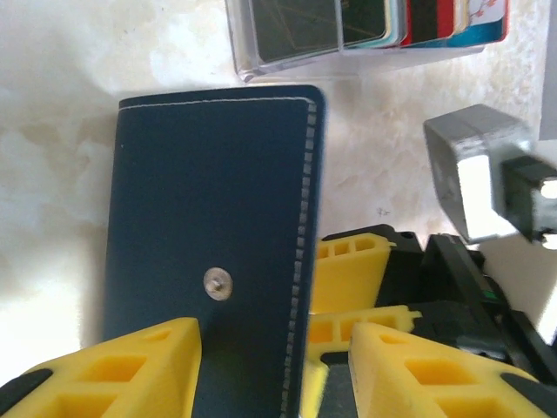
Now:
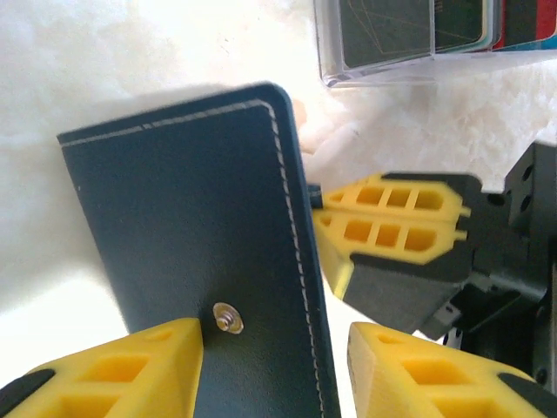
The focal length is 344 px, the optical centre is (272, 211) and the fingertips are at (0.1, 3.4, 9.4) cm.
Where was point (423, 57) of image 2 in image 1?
[332, 53]
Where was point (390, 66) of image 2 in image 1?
[304, 61]
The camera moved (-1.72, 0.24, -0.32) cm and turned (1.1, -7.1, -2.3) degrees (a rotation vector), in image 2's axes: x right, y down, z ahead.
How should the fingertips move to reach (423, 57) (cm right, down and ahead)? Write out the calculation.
Same point in image 1: (332, 53)
Lens distortion: small
Corrected for the turn = (332, 53) rotated by (-1.1, 7.1, 2.3) degrees = (383, 60)
Parallax in x = 383 - 423 = -40 px
Pixels from centre = 383 - 272 = 111 px
Depth = (focal length × move right - pixels from centre × move ahead) / parallax = (344 × (-1.72) - 111 × (-0.32)) / (-40) = (-591.68 - (-35.52)) / (-40) = -556.16 / (-40) = 13.9 cm
Right of the camera = (x - centre x) × depth / focal length = (423 - 272) × 13.9 / 344 = 6.1 cm
Down from the camera = (y - centre y) × depth / focal length = (57 - 211) × 13.9 / 344 = -6.2 cm
Offset = (right, down, depth) - fingertips = (6.1, -6.2, 13.9) - (0.1, 3.4, 9.4) = (6.0, -9.6, 4.5) cm
Between the fingers? no
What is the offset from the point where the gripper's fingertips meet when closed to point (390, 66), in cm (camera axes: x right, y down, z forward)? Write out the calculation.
Same point in image 1: (304, 61)
Lens distortion: small
Corrected for the turn = (304, 61) rotated by (-1.1, 7.1, 2.3) degrees = (353, 68)
Parallax in x = 353 - 390 = -37 px
Pixels from centre = 353 - 272 = 81 px
Depth = (focal length × move right - pixels from centre × move ahead) / parallax = (344 × (-1.72) - 81 × (-0.32)) / (-37) = (-591.68 - (-25.92)) / (-37) = -565.76 / (-37) = 15.3 cm
Right of the camera = (x - centre x) × depth / focal length = (390 - 272) × 15.3 / 344 = 5.2 cm
Down from the camera = (y - centre y) × depth / focal length = (66 - 211) × 15.3 / 344 = -6.4 cm
Offset = (right, down, depth) - fingertips = (5.2, -6.4, 15.3) - (0.1, 3.4, 9.4) = (5.1, -9.8, 5.9) cm
Between the fingers? no
